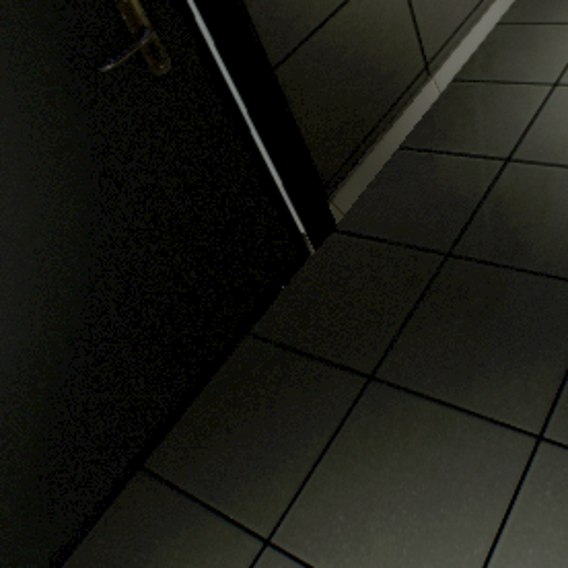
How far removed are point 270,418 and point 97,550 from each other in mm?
544

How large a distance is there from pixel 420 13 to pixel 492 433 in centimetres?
175

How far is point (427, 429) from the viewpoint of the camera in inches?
67.6

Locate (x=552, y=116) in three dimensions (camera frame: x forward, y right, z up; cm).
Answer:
(238, 104, 65)

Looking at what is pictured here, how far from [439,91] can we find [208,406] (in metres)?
1.66

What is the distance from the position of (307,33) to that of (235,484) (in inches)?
54.9

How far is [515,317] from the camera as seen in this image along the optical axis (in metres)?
1.83

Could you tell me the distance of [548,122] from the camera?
2.36 metres

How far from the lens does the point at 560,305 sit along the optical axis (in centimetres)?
180

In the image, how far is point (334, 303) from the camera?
2.15 metres

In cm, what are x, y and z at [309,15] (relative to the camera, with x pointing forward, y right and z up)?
(210, 9, 89)

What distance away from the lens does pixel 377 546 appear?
157cm

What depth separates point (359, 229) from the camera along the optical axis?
92.8 inches

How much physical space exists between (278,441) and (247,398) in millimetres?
199

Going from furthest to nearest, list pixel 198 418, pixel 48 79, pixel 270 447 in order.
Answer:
1. pixel 198 418
2. pixel 270 447
3. pixel 48 79

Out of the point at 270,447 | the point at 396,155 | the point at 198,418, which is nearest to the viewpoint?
the point at 270,447

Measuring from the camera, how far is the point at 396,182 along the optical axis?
2463mm

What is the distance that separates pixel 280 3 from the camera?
199cm

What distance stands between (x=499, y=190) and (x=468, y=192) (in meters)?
0.11

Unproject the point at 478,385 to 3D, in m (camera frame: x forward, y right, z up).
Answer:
(1.74, 0.53, -0.26)

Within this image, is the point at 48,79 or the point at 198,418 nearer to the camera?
the point at 48,79
